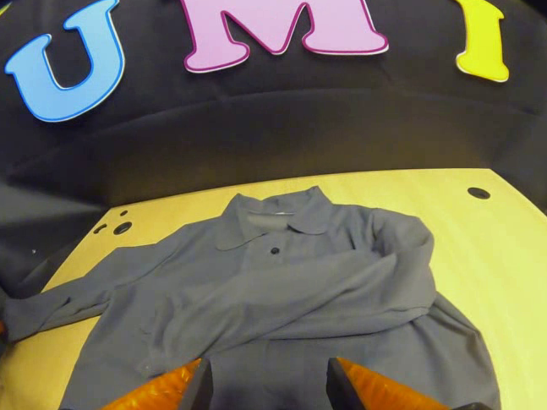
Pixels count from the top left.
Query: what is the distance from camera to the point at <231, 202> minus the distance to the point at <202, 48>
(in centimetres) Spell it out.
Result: sixteen centimetres
